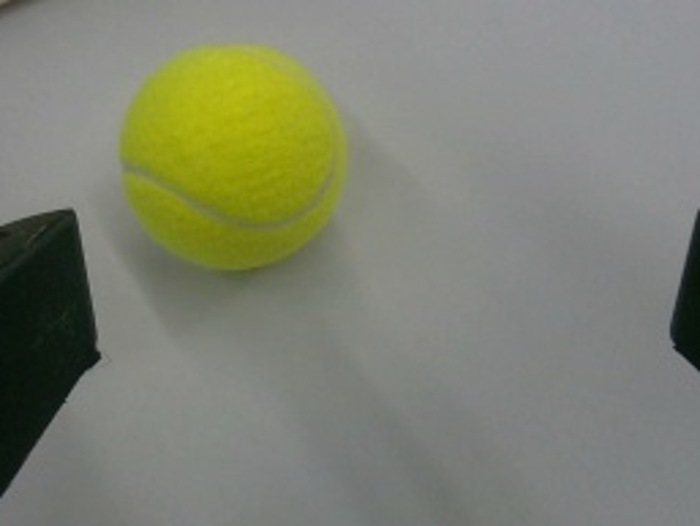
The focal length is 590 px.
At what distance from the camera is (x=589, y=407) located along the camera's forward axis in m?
0.186

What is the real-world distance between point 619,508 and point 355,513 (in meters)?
0.076

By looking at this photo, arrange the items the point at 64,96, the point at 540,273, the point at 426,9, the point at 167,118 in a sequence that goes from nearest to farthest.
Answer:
the point at 167,118 → the point at 540,273 → the point at 64,96 → the point at 426,9

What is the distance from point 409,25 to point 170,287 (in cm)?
15.8

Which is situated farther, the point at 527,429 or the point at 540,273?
the point at 540,273

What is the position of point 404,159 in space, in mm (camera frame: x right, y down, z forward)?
(21, -40, 226)

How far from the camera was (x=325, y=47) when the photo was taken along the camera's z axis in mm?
251

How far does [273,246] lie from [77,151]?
10.0cm

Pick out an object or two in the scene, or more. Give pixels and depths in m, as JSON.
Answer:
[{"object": "ball", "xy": [232, 156], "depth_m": 0.150}]

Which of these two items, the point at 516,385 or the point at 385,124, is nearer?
the point at 516,385

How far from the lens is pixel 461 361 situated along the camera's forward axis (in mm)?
190

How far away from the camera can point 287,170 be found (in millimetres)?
156

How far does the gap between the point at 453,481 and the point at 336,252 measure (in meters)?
0.081

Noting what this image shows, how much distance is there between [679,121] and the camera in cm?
24.6

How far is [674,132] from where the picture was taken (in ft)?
0.796

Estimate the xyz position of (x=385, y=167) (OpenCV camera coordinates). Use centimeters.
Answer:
(1.3, -3.6, 22.3)

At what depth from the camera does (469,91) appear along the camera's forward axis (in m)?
0.245

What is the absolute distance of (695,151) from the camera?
239mm
